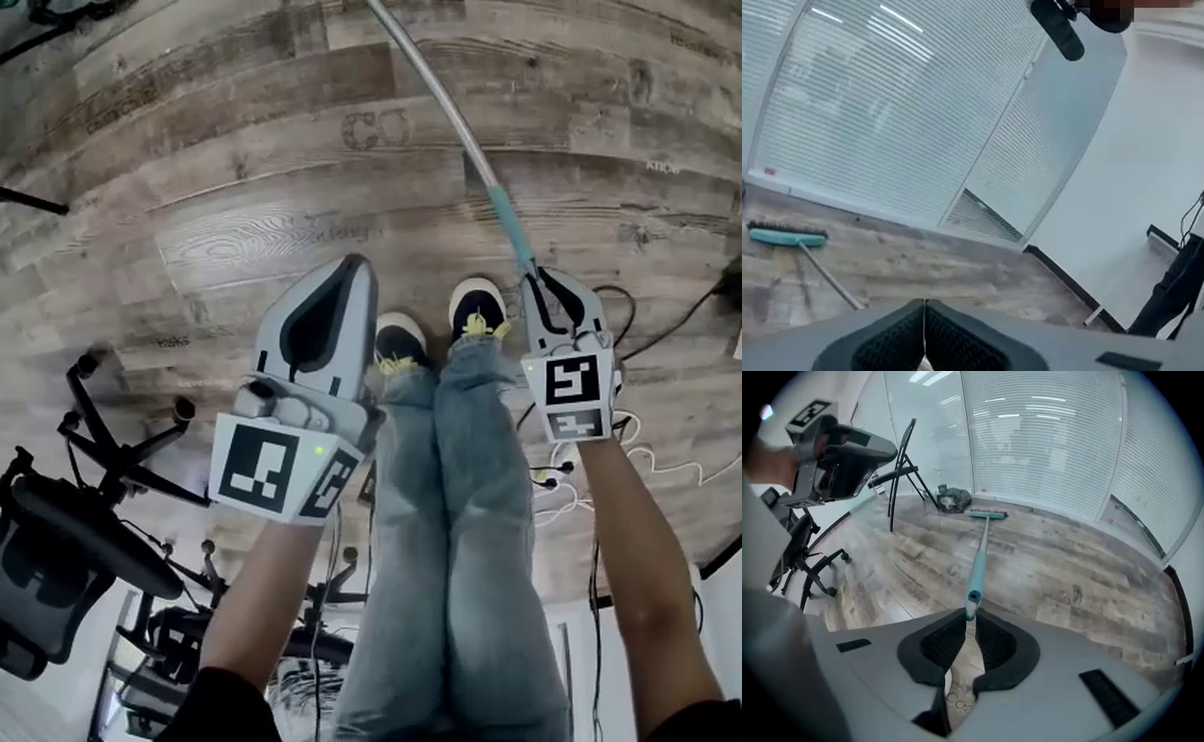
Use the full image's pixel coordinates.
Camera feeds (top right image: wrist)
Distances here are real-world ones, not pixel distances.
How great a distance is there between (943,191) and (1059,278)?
4.987 feet

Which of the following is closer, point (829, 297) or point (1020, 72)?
point (829, 297)

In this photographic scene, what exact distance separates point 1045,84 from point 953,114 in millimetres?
694

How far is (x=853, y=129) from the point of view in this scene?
736 millimetres

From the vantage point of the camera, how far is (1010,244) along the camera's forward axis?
176.8cm

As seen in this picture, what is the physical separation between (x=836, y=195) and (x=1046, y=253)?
1.91 meters

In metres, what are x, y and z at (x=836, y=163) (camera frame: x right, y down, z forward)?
(-0.605, -0.109, 0.737)

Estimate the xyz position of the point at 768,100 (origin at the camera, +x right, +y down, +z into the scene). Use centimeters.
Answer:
(-76.5, -36.7, 47.8)

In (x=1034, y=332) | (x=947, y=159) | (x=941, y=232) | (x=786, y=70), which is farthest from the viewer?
(x=941, y=232)

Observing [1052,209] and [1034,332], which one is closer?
[1034,332]

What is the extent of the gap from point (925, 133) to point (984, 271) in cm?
82.8

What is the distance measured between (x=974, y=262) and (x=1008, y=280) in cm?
26.2

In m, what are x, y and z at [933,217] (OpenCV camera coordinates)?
(-0.240, 0.193, 1.159)

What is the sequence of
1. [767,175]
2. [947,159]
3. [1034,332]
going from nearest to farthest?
[1034,332] → [767,175] → [947,159]

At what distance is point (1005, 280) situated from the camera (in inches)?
44.27

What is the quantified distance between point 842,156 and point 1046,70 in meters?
1.30

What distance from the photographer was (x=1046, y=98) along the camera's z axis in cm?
128.4

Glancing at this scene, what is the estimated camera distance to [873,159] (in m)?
0.83

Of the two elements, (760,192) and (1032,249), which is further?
(1032,249)

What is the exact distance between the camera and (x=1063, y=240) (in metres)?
1.84

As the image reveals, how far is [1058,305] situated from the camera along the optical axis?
1.22 m

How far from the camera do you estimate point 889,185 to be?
92.4 cm

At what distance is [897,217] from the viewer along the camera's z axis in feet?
3.31
